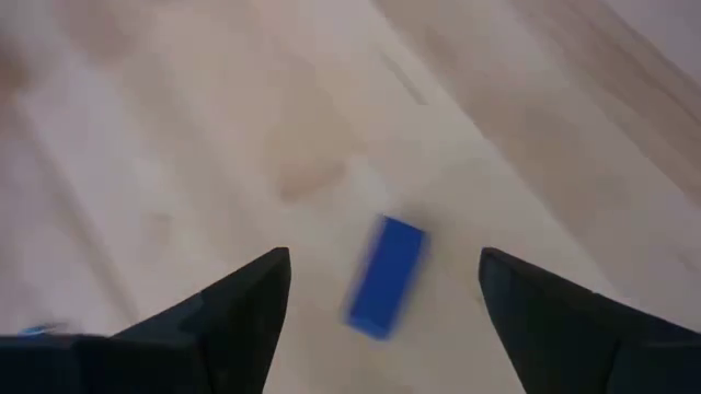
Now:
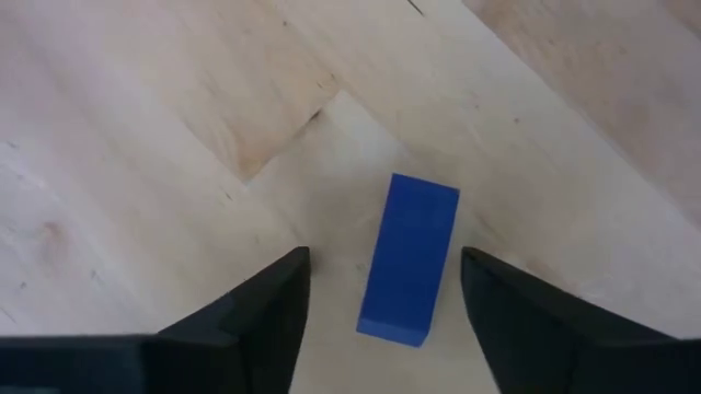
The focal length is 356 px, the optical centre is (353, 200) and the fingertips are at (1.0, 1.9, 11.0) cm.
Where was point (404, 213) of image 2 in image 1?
[385, 243]
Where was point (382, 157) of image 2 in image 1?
[379, 201]
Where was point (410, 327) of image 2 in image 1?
[378, 325]
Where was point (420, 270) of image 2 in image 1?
[389, 282]
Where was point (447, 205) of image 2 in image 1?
[415, 240]
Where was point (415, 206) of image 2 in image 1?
[395, 238]
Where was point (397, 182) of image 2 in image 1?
[382, 220]
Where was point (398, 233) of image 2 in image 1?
[379, 255]
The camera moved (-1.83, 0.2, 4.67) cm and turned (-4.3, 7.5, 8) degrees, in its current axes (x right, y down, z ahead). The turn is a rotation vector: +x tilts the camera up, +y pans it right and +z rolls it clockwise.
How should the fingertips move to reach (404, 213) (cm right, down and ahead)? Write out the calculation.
In image 1: (385, 243)
Lens distortion: small
Corrected for the turn = (385, 243) rotated by (4.3, -7.5, -8) degrees = (342, 214)
Shift in x = 342 - 404 = -62 px
Pixels from centre = 342 - 353 = -11 px
Depth = (focal length · move right - pixels from centre · move ahead) / shift = (356 · (-1.83) - (-11) · 4.67) / (-62) = (-651.48 - (-51.37)) / (-62) = -600.11 / (-62) = 9.7 cm
Right of the camera = (x - centre x) · depth / focal length = (404 - 353) · 9.7 / 356 = 1.4 cm
Down from the camera = (y - centre y) · depth / focal length = (213 - 200) · 9.7 / 356 = 0.4 cm
Offset = (right, down, depth) - fingertips = (1.4, 0.4, 9.7) - (1.0, 1.9, 11.0) = (0.4, -1.5, -1.3) cm
Would closing now pinch that exact spot? no
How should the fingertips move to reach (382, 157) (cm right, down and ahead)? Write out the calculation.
In image 1: (379, 201)
Lens distortion: small
Corrected for the turn = (379, 201) rotated by (4.3, -7.5, -8) degrees = (330, 174)
Shift in x = 330 - 382 = -52 px
Pixels from centre = 330 - 353 = -23 px
Depth = (focal length · move right - pixels from centre · move ahead) / shift = (356 · (-1.83) - (-23) · 4.67) / (-52) = (-651.48 - (-107.41)) / (-52) = -544.07 / (-52) = 10.5 cm
Right of the camera = (x - centre x) · depth / focal length = (382 - 353) · 10.5 / 356 = 0.9 cm
Down from the camera = (y - centre y) · depth / focal length = (157 - 200) · 10.5 / 356 = -1.3 cm
Offset = (right, down, depth) - fingertips = (0.9, -1.3, 10.5) - (1.0, 1.9, 11.0) = (-0.1, -3.2, -0.5) cm
Would closing now pinch that exact spot? no
